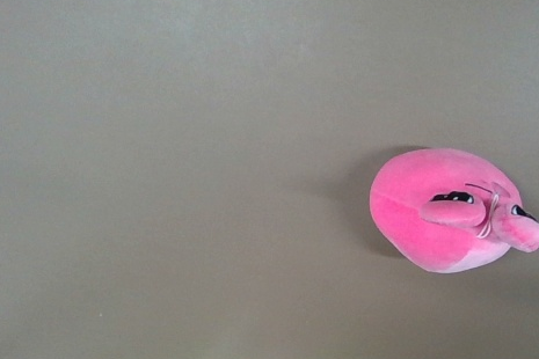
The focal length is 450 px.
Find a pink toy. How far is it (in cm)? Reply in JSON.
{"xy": [449, 211], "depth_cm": 42.7}
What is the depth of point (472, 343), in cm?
66.5
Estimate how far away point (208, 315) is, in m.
0.682
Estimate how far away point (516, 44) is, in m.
0.545
